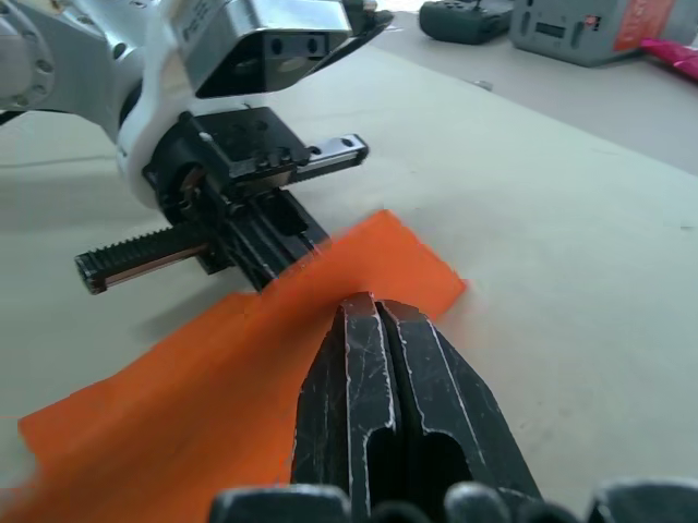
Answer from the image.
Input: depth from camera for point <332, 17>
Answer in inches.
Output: ~4.9in
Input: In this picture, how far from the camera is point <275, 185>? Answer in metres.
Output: ~0.159m
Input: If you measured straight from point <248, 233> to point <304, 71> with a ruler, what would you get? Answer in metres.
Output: ~0.058m
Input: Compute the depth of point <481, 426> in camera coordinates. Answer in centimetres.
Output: ~6.0cm
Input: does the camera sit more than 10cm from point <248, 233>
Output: yes
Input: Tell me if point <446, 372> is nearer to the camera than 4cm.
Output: no
